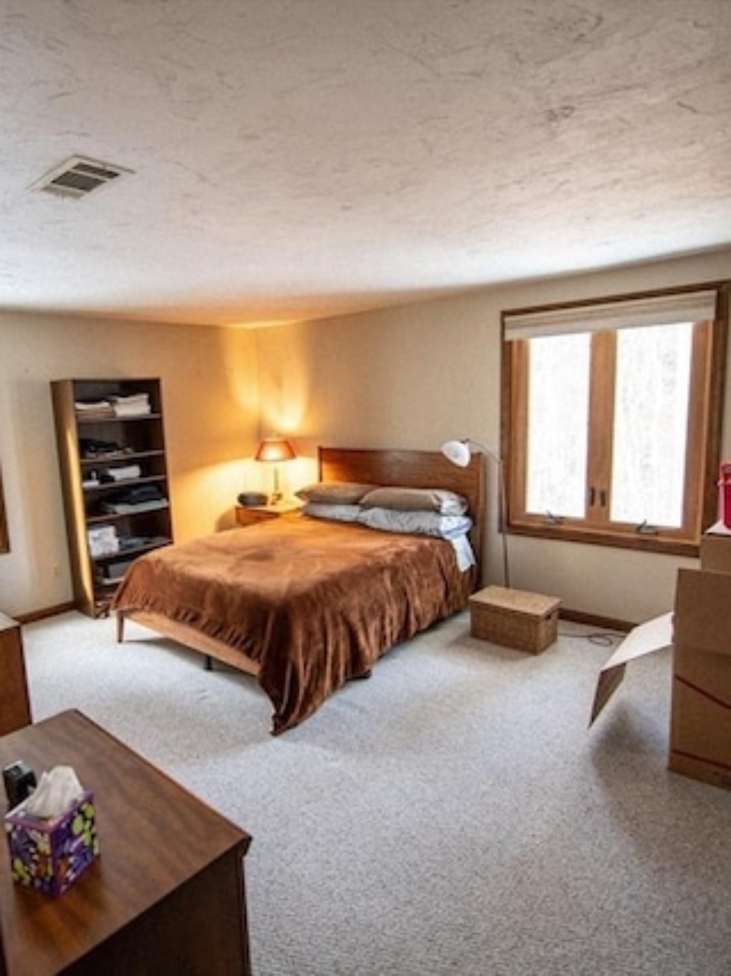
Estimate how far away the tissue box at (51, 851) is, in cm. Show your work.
Edge pixels: (92, 794), (15, 882)
Actual size ≈ 21.3 cm
Apparent size = sqrt((92 - 15)^2 + (882 - 794)^2) = 117 px
Focal length ≈ 570 px
Depth = focal length * actual size / apparent size = 570 * 21.3 / 117 = 103.8 cm
